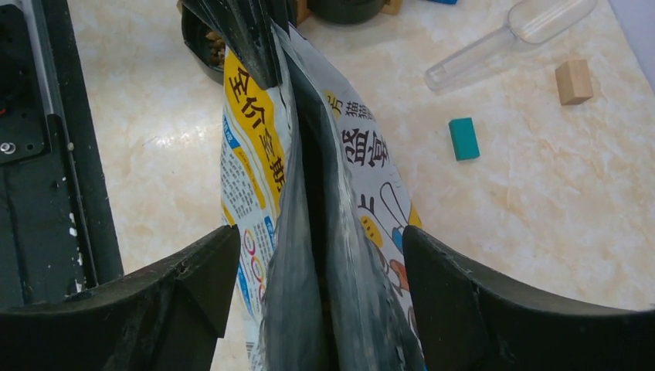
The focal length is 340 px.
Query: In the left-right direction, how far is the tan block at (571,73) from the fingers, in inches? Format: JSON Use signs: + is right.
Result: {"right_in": 12.3}
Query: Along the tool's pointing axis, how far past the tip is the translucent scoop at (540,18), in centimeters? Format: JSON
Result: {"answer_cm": 34.9}
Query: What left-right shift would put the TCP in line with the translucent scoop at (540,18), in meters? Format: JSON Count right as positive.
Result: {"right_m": 0.272}
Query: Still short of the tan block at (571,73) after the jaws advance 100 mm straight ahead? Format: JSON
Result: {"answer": true}
